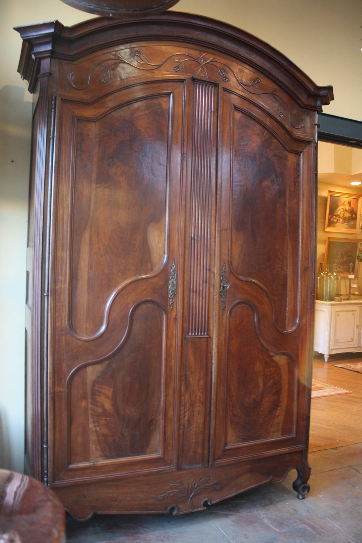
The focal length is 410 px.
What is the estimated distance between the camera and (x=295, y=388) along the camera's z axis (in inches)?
86.4

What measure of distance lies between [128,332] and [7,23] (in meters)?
1.72

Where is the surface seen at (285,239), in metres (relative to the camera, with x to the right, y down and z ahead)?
(0.54, -0.17, 2.15)

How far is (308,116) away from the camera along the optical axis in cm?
222

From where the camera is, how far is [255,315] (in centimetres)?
205

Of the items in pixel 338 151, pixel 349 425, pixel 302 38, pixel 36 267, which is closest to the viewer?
pixel 36 267

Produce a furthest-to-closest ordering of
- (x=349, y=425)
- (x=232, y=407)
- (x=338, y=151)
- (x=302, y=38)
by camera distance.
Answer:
(x=338, y=151) → (x=349, y=425) → (x=302, y=38) → (x=232, y=407)

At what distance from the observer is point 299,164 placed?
2.20 meters

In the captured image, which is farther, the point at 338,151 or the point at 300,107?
the point at 338,151

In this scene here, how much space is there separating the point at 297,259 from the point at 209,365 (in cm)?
73

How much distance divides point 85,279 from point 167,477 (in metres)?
0.98

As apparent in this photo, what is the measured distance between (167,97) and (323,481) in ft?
7.55

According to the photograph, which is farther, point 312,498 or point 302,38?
point 302,38

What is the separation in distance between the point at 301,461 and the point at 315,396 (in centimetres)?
205

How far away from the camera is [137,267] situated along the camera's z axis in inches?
71.8

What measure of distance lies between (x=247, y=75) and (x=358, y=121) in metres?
1.40

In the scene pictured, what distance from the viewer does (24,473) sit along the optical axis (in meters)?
2.17

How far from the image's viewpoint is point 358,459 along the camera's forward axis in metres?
2.77

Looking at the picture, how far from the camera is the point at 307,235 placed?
221 centimetres

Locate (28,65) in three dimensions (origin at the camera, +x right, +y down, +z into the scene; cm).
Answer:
(-70, -95, 190)

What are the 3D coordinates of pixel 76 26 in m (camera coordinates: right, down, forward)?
(-0.42, -0.98, 1.66)

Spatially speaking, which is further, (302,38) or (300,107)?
(302,38)

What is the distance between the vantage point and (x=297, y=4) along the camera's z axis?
9.26 ft
